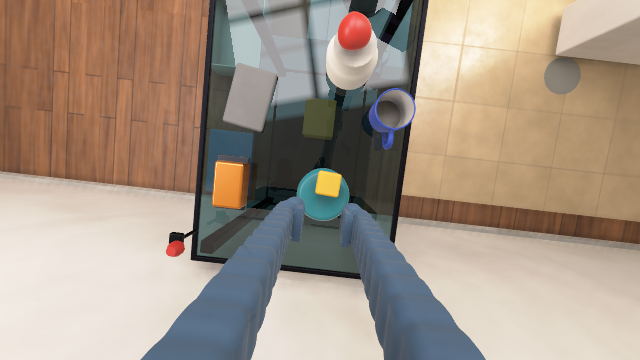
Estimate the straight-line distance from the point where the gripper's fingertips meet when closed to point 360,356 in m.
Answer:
0.241

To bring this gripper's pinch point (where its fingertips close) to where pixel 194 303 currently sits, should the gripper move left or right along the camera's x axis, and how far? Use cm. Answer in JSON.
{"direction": "left", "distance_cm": 4.6}

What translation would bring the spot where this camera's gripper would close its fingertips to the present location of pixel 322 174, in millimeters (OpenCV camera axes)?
(2, -60, 161)

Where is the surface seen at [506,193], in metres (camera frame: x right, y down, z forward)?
(1.063, 0.077, 1.397)

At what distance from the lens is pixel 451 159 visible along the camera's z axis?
1.385 meters

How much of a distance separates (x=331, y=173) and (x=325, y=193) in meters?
0.039

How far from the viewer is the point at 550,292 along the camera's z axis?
680 mm

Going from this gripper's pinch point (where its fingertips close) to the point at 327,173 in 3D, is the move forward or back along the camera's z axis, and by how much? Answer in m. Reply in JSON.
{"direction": "forward", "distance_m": 0.161}

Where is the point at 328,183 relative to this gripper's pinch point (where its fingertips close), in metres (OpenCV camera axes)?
(0.013, -0.043, 0.161)

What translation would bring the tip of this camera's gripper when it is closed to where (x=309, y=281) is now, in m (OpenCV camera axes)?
(-0.028, 0.194, 0.290)

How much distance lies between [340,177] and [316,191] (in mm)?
52

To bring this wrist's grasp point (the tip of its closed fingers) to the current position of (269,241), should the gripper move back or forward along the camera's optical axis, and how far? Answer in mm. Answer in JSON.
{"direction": "back", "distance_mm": 143}

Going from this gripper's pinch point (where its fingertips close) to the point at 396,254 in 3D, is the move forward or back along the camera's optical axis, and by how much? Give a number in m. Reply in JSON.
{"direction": "back", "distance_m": 0.141}

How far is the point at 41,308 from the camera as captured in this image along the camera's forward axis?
15.75 inches

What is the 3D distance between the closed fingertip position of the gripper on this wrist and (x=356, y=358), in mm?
238

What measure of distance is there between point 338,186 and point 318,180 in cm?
3.9

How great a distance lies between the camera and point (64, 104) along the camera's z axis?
4.555ft

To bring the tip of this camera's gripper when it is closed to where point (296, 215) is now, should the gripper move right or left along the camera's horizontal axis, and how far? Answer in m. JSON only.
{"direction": "left", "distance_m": 0.028}

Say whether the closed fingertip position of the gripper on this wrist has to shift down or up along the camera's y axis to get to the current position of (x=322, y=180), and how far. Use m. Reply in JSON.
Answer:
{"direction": "up", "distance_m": 0.049}

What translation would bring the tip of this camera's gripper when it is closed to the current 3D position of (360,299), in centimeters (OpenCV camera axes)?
(8.6, 21.1, 23.6)
